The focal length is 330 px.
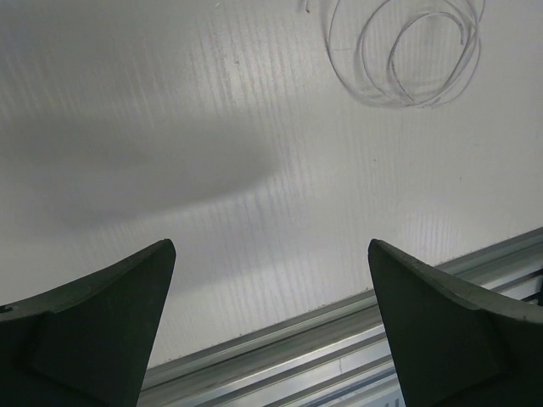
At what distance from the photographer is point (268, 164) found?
19.4 centimetres

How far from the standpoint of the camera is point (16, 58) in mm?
142

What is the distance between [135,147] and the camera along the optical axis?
0.169 meters

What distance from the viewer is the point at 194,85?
0.547 feet

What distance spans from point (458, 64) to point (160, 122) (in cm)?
18.4

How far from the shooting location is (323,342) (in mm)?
264

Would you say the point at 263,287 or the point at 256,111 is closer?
the point at 256,111

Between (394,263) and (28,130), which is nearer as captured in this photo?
(394,263)

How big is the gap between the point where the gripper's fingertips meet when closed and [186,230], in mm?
66

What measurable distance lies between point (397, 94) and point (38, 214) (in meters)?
0.211

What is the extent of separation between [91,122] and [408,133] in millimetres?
185

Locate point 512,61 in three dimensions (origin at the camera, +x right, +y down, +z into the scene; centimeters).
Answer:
(15.9, -9.8, 21.9)

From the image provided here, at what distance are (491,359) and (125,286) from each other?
9.7 centimetres

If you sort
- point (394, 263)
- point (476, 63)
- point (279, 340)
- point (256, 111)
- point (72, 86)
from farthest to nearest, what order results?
point (279, 340), point (476, 63), point (256, 111), point (72, 86), point (394, 263)

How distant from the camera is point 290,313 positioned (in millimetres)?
242

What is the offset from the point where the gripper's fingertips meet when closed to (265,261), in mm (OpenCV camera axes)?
(-4, 17, 69)

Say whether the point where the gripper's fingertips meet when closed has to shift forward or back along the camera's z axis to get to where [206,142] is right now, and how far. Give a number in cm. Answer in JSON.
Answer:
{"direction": "forward", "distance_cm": 3.0}

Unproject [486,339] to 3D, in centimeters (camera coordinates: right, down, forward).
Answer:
(4.4, 2.7, 6.7)

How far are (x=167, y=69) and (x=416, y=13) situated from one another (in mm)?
142

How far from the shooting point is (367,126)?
0.672ft

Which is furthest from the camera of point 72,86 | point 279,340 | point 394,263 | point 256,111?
point 279,340

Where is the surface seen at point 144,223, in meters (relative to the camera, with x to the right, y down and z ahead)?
(-0.072, 0.008, 0.185)

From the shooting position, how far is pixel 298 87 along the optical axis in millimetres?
183

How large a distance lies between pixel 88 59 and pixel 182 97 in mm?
44

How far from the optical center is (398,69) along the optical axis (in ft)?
0.647

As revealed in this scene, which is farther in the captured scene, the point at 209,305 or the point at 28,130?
the point at 209,305

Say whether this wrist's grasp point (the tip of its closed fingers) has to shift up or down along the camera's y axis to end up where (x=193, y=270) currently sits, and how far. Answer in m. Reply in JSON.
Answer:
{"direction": "down", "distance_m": 0.021}
